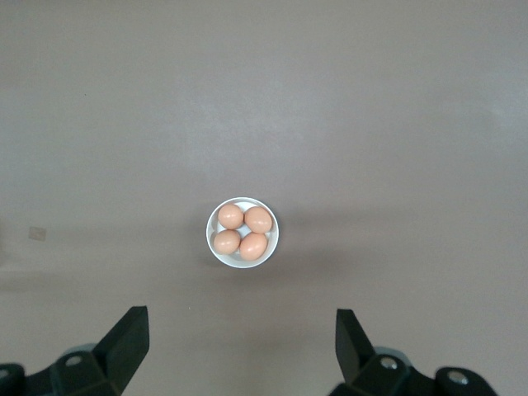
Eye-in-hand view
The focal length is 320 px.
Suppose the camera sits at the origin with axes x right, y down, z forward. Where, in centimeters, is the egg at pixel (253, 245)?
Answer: (-2.0, 7.6, 52.5)
